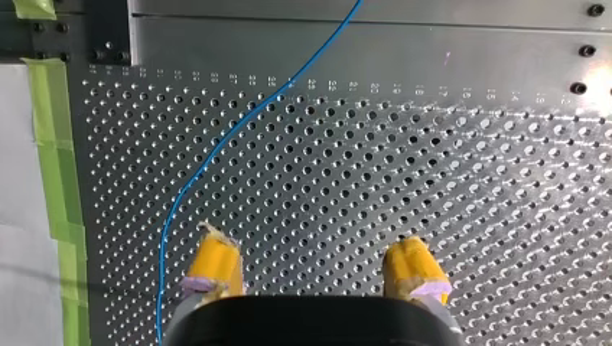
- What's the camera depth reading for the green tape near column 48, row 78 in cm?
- 48.0 cm
